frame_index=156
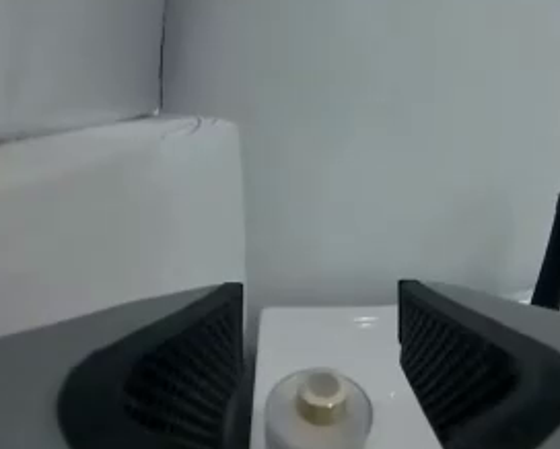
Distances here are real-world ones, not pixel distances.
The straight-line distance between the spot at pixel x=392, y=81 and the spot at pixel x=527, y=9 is 23 centimetres.
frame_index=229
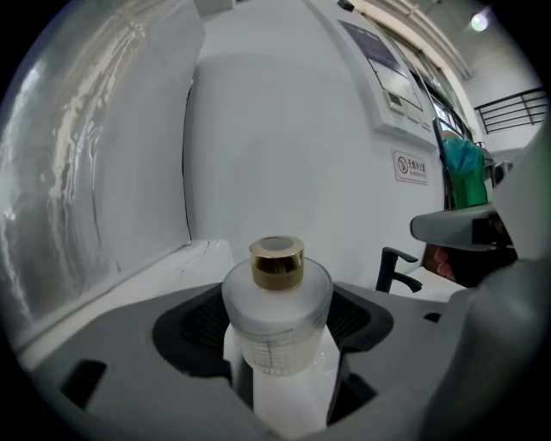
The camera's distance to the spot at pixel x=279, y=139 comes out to 30 centimetres.
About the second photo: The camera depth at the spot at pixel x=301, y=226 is 33 centimetres.
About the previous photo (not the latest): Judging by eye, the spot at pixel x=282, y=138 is 34 centimetres from the camera.
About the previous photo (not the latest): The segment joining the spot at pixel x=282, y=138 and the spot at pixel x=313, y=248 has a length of 14 centimetres.
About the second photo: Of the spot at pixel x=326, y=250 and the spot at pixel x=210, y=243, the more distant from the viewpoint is the spot at pixel x=326, y=250.
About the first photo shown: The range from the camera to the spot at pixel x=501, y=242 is 38 centimetres.
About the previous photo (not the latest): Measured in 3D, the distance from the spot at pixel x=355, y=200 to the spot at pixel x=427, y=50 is 20 centimetres.
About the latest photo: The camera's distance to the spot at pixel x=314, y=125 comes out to 30 centimetres.
